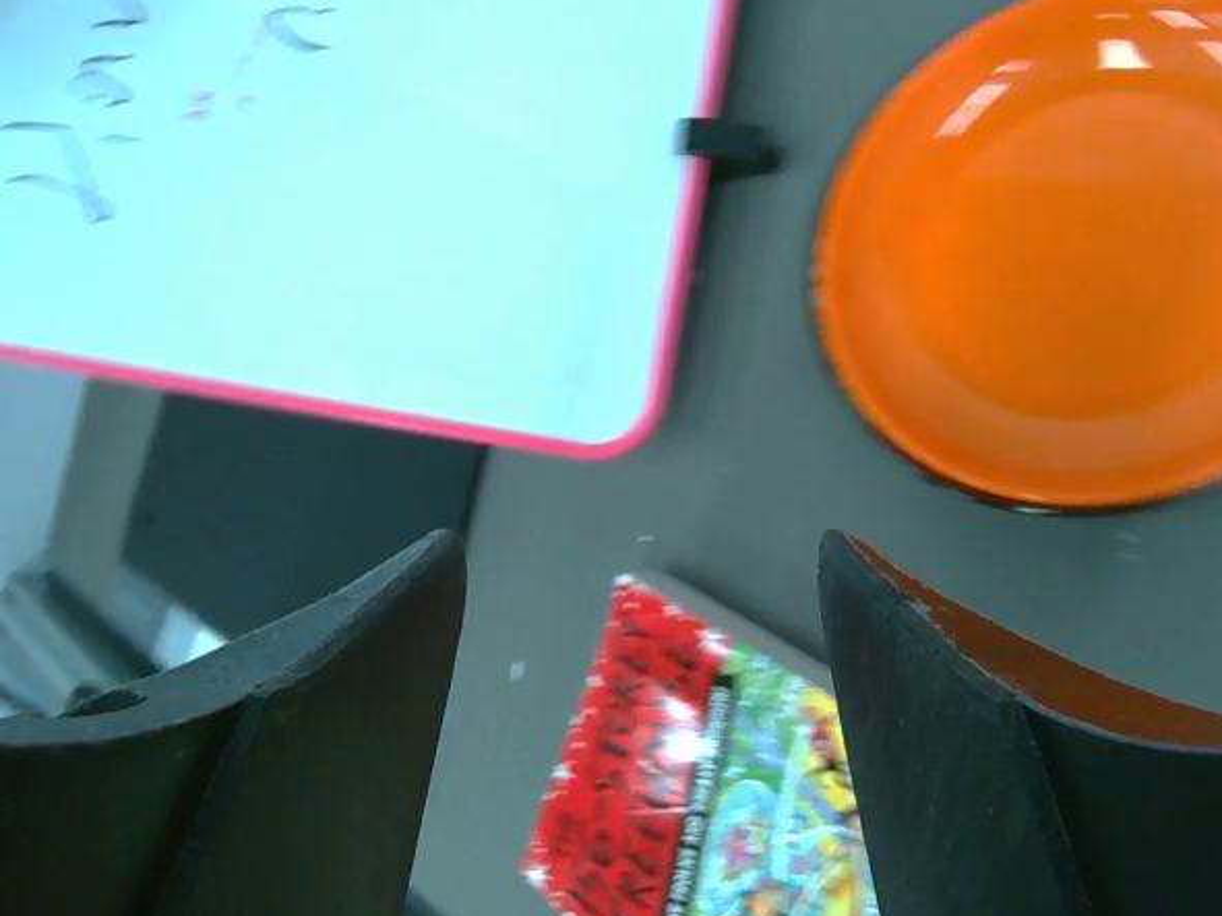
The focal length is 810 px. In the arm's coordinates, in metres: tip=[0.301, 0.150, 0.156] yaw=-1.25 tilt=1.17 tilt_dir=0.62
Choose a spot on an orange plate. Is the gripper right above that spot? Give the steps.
Orange plate: at (1067, 269)
Spot straight below the gripper: (892, 575)
Gap right in the image ≈ 0.062 m
Gap up in the image ≈ 0.086 m
Image right, in the arm's axes = (cos(yaw), sin(yaw)) = (cos(-1.25), sin(-1.25)) = (0.315, -0.949)
Image up, in the arm's axes = (-sin(yaw), cos(yaw)) = (0.949, 0.315)
Move = gap right × image right + gap up × image up = 0.062 × (0.315, -0.949) + 0.086 × (0.949, 0.315) = (0.101, -0.032) m
New position = tip + move = (0.301, 0.150) + (0.101, -0.032) = (0.402, 0.118) m
Distance to move = √(0.101² + (-0.032)²) = 0.106 m
Lined up (within 0.02 m)? 0.106 ≥ 0.02, so no
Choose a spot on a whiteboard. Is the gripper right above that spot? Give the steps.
Whiteboard: at (360, 176)
Spot straight below the gripper: (892, 575)
Gap right in the image ≈ -0.156 m
Gap up in the image ≈ 0.142 m
Image right, in the arm's axes = (cos(yaw), sin(yaw)) = (cos(-1.25), sin(-1.25)) = (0.315, -0.949)
Image up, in the arm's axes = (-sin(yaw), cos(yaw)) = (0.949, 0.315)
Move = gap right × image right + gap up × image up = -0.156 × (0.315, -0.949) + 0.142 × (0.949, 0.315) = (0.086, 0.193) m
New position = tip + move = (0.301, 0.150) + (0.086, 0.193) = (0.387, 0.343) m
Distance to move = √(0.086² + 0.193²) = 0.211 m
Lined up (within 0.02 m)? 0.211 ≥ 0.02, so no
